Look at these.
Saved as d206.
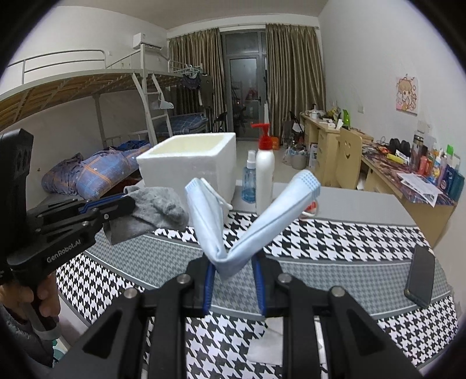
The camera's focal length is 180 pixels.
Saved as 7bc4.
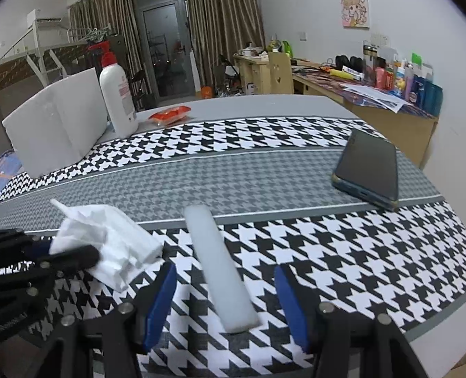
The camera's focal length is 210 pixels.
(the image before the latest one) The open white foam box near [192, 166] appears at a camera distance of 29 cm.
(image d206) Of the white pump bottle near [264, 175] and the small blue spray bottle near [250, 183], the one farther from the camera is the small blue spray bottle.
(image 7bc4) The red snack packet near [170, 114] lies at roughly 35 cm from the camera.
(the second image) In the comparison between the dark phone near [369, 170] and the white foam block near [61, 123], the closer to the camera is the dark phone.
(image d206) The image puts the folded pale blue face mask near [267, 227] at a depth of 10 cm.
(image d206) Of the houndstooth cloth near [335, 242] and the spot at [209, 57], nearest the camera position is the houndstooth cloth near [335, 242].
